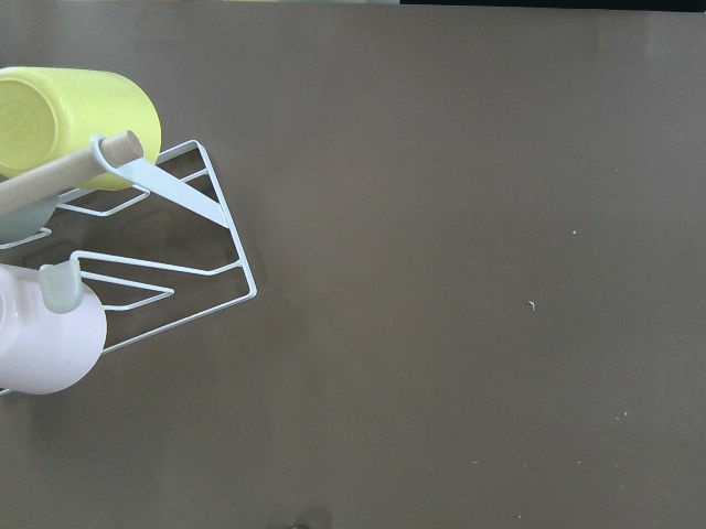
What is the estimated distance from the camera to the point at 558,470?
1.221ft

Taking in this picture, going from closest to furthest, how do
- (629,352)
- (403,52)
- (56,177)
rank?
(56,177)
(629,352)
(403,52)

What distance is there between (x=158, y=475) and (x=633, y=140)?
0.44 m

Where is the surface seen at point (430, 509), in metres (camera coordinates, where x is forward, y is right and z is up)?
(0.376, 0.057, -0.178)

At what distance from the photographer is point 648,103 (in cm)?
38.9

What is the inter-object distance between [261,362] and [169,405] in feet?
0.26

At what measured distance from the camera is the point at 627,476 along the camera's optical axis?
0.37 metres

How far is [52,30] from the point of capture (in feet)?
1.42

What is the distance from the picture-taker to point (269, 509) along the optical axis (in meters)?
0.39

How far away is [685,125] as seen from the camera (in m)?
0.39

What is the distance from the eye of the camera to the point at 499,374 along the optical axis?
1.250 feet

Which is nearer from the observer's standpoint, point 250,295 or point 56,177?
point 56,177

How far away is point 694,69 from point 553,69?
106mm

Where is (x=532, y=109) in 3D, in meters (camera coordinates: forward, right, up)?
(0.396, 0.138, 0.122)

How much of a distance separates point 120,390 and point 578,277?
0.36 metres

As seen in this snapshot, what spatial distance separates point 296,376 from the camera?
0.39 meters

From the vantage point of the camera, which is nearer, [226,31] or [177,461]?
[177,461]

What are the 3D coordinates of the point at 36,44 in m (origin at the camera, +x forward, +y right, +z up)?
(0.431, -0.268, 0.189)

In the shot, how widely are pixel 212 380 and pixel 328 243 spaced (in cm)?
13.9

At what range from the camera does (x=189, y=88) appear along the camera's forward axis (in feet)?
1.37

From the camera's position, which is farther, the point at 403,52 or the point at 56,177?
the point at 403,52

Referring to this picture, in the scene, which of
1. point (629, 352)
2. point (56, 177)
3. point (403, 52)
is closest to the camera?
point (56, 177)

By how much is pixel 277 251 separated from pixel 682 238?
0.998 feet
